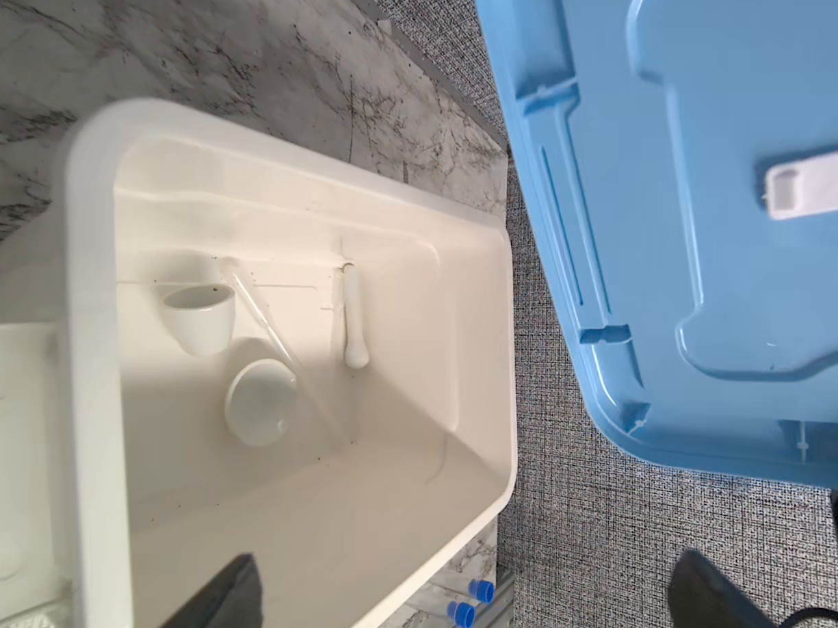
Input: relative position of the blue lid near (728, 46) wrt fingertips in gripper coords
In meters, please. A rough figure will do. Format: JSON Use signs: + is right and down and forward.
Output: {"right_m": 0.09, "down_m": -0.10, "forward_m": 0.11}
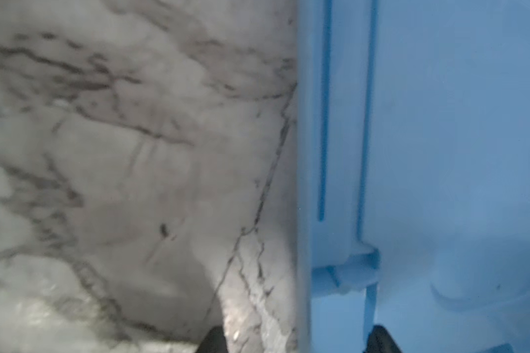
Input: relative position of the blue lid wrt fingertips in gripper coords
In meters, please. A rough figure will do. Format: JSON Count right and down and forward as positive.
Output: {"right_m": 0.07, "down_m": -0.05, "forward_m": 0.03}
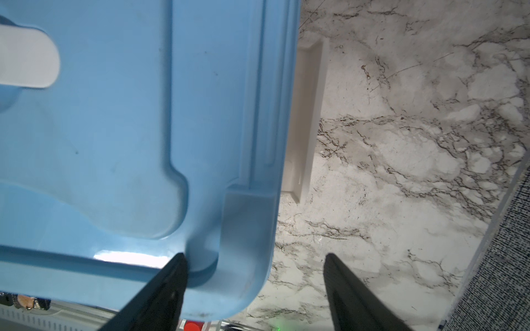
Input: relative position of the blue lid wrt fingertips in gripper coords
In meters, please. A rough figure will do. Format: JSON Use signs: + is right and down and forward.
Output: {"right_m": -0.06, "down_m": -0.05, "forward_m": 0.02}
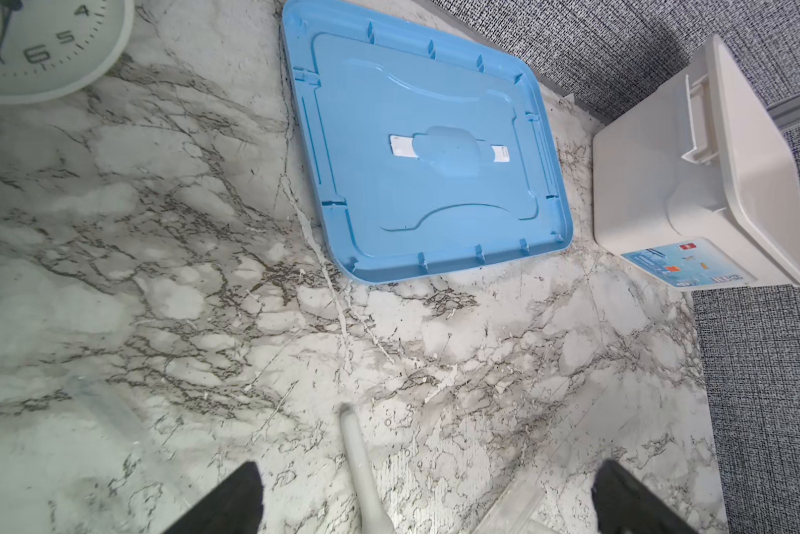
Input: relative position of the blue plastic lid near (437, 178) wrt fingertips in gripper coords
In meters, please. A rough figure will do. Format: JSON Count right and down and forward as positive.
Output: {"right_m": 0.02, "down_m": -0.03, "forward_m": 0.30}
